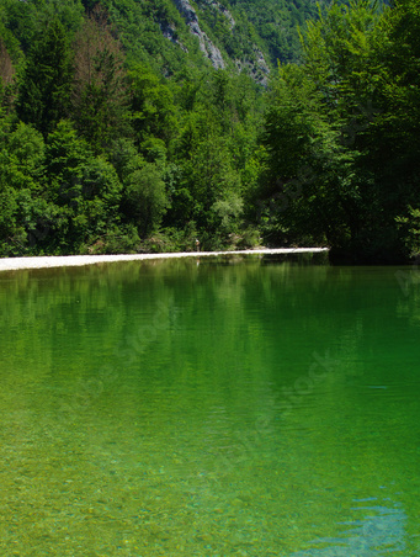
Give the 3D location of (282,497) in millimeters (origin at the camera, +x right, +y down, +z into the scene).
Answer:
(585, 1742, 6098)

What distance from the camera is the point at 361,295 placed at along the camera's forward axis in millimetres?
21707

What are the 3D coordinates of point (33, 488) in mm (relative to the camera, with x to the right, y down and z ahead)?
(-1482, 1749, 6394)

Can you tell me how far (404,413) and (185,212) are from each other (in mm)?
60561

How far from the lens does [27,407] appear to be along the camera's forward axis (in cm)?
911

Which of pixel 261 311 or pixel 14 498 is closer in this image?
pixel 14 498

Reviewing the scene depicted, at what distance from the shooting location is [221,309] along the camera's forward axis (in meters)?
19.5

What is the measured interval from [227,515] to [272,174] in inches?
1548

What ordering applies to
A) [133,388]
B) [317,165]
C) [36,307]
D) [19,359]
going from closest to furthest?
[133,388] < [19,359] < [36,307] < [317,165]

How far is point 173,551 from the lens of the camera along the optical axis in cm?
519

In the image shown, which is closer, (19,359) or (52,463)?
(52,463)

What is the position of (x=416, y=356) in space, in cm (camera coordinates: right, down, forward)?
(327, 121, 1178)

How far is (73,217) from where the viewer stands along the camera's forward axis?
192 ft

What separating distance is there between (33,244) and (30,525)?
52468mm

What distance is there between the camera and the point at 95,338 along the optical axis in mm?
14753

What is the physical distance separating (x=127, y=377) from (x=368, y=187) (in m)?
28.1

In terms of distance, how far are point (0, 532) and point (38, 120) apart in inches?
2609

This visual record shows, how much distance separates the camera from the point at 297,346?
43.2 feet

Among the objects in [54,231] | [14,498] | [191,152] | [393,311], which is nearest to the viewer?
[14,498]

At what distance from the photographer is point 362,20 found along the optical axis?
45.1 metres

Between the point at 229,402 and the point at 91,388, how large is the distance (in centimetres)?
205

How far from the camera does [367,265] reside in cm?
3638

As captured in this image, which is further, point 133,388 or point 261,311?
point 261,311
